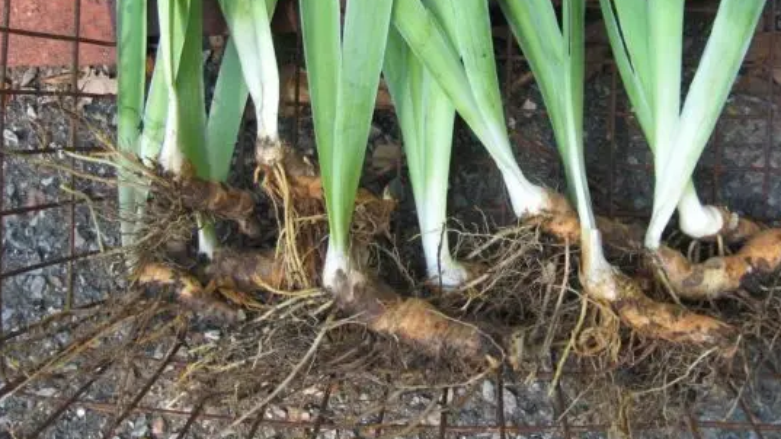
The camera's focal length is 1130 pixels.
how far away is the brown root tip at (413, 321) from the camera in this shot
I need it in inches.
=> Roughly 28.5 in from the viewpoint.
How wide is the brown root tip at (413, 321) where the fingers would close on it (inches)?
=> Best guess: 1.1 in.
How long is the brown root tip at (413, 321) from one end to the other (inches)?
=> Probably 4.6 in.
